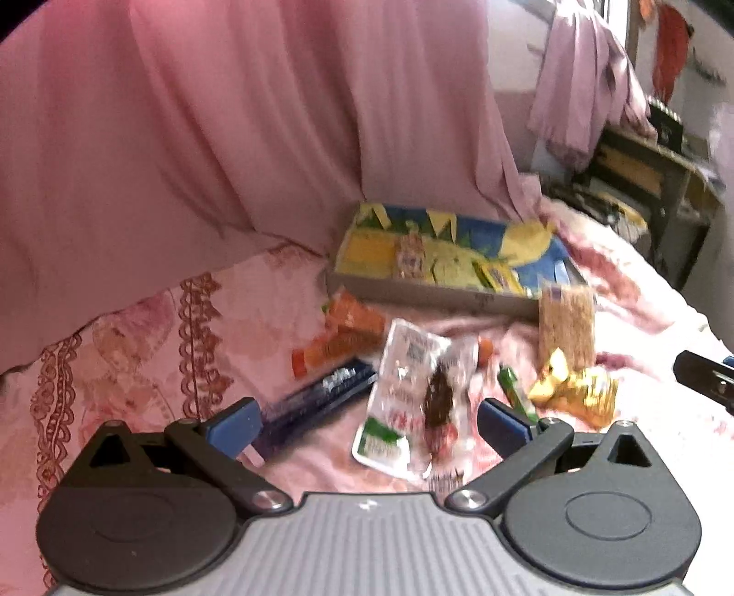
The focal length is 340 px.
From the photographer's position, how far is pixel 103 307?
0.31 m

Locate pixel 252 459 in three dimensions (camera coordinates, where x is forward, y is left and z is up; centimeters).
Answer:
(23.2, 8.9, -10.5)

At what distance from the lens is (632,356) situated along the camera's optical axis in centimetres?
36.3

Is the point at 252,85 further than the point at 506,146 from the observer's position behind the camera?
No

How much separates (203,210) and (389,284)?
1.011ft

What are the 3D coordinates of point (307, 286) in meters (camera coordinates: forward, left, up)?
(0.400, 0.074, 0.039)

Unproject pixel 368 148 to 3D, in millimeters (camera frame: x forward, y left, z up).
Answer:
(512, 2, 281)

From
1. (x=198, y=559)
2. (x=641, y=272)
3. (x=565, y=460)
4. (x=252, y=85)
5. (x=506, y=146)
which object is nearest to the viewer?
(x=198, y=559)

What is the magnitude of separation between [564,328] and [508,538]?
35.2 cm

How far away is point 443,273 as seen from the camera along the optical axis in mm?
463

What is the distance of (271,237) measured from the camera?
0.48 m

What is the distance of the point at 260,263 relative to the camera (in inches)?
16.80

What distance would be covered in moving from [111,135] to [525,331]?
0.59 meters

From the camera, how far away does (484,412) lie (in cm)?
12.5

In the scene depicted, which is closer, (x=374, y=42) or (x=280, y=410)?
(x=280, y=410)

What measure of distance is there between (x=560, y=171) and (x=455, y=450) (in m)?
0.95

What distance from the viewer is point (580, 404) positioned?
29.8 centimetres

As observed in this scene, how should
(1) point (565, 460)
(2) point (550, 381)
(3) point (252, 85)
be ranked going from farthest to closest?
(3) point (252, 85) > (2) point (550, 381) > (1) point (565, 460)

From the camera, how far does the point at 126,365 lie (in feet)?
0.89

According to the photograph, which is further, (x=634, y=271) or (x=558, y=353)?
(x=634, y=271)

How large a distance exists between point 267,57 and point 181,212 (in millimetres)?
257

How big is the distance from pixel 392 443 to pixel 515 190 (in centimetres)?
55.0

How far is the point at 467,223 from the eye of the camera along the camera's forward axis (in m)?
0.57
